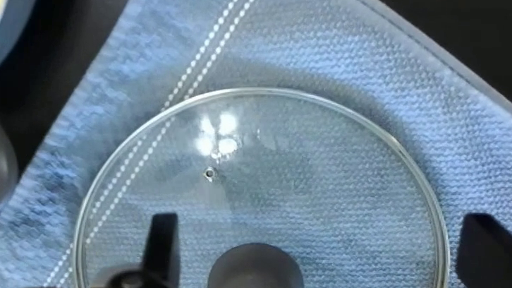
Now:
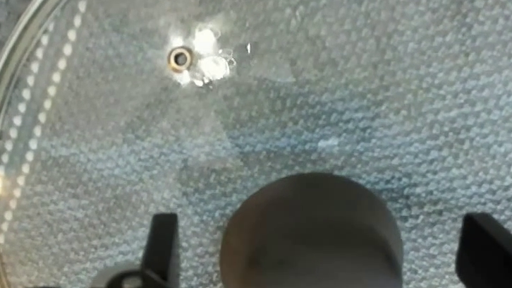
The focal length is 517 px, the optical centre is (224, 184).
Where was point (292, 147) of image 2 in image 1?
[259, 224]
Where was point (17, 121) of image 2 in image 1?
[114, 181]
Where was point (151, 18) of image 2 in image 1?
[198, 145]
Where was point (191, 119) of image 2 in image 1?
[208, 200]
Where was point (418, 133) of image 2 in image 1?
[327, 231]
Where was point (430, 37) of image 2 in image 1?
[341, 184]
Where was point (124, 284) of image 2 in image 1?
on the gripper
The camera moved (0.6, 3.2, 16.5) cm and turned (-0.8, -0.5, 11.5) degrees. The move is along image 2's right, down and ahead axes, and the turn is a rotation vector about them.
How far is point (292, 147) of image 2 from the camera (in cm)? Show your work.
In image 1: (259, 224)
Lens distortion: small
Corrected for the turn = (259, 224) rotated by (0.8, 0.5, -11.5) degrees = (270, 209)
Parallax in y = 209 - 147 = 62 px
Pixels from centre = 209 - 184 = 25 px
Depth = (focal length × move down - pixels from centre × move ahead) / parallax = (517 × 3.2 - 25 × 16.5) / 62 = (1654.4 - 412.5) / 62 = 1241.9 / 62 = 20.0 cm
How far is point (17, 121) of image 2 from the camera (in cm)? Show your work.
In image 1: (114, 181)
Lens distortion: small
Corrected for the turn = (114, 181) rotated by (0.8, 0.5, -11.5) degrees = (120, 195)
Parallax in x = 120 - 17 = 103 px
Pixels from centre = 120 - 224 = -104 px
Depth = (focal length × move right - pixels from centre × move ahead) / parallax = (517 × 0.6 - (-104) × 16.5) / 103 = (310.2 - (-1716)) / 103 = 2026.2 / 103 = 19.7 cm
